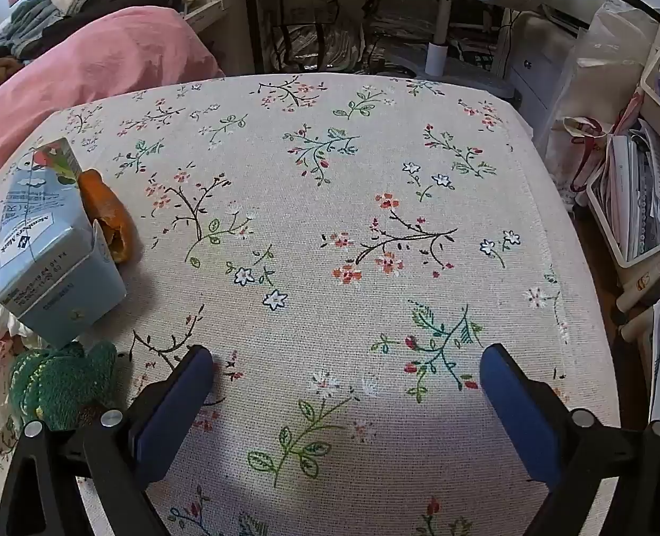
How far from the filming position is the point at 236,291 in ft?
0.44

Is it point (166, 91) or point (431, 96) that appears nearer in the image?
point (431, 96)

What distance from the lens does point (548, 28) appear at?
0.52 meters

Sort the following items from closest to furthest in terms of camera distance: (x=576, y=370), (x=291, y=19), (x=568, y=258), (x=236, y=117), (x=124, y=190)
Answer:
(x=576, y=370), (x=568, y=258), (x=124, y=190), (x=236, y=117), (x=291, y=19)

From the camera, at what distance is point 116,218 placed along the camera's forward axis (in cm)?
13.7

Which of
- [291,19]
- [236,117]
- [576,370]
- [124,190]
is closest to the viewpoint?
[576,370]

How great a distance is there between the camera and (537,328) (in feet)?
0.38

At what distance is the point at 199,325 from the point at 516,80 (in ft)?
3.35

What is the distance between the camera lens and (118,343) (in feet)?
0.39

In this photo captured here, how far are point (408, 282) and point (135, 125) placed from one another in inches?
9.29

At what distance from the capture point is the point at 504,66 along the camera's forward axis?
2.580 ft

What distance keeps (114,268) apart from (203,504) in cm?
9.4

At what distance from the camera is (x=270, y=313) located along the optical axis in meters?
0.13

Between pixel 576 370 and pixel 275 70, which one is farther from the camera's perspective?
pixel 275 70

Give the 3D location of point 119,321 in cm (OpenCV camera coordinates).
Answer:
(-9.6, 2.5, 12.5)

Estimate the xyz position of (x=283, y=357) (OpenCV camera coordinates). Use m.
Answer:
(-0.017, 0.033, 0.117)

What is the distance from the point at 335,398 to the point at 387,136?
0.484ft

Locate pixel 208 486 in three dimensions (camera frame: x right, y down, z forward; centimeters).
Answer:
(-4.3, 7.6, 9.0)

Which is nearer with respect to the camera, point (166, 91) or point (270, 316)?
point (270, 316)

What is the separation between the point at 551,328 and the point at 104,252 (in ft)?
0.59

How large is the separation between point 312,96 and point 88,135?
0.666ft

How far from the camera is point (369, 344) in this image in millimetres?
118

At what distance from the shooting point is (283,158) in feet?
0.58
